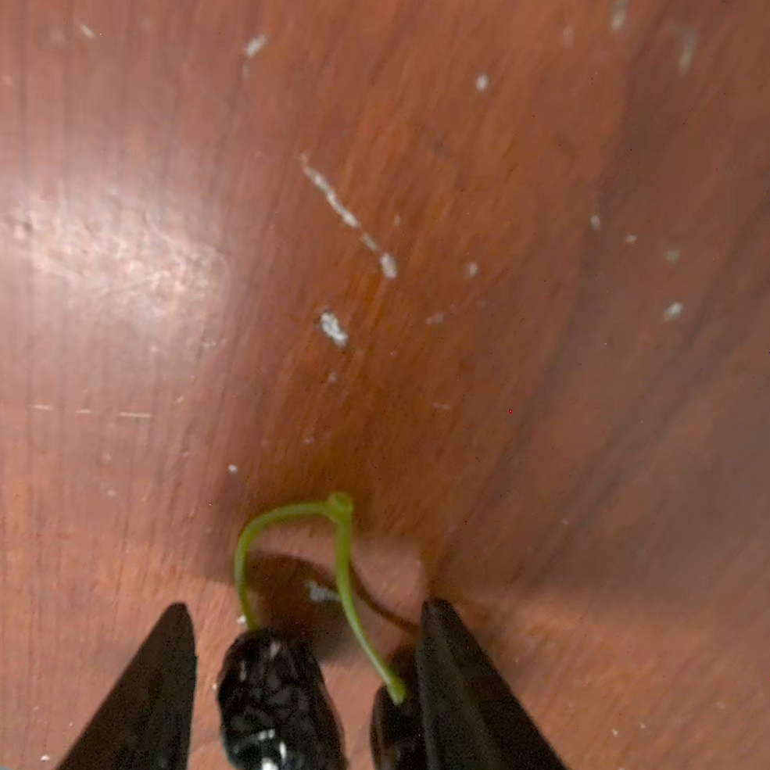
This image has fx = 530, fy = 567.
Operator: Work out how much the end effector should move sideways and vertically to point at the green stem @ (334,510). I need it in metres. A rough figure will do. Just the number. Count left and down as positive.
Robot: -0.01, -0.02
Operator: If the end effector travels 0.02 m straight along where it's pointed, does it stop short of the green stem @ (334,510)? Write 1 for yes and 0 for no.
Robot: 0
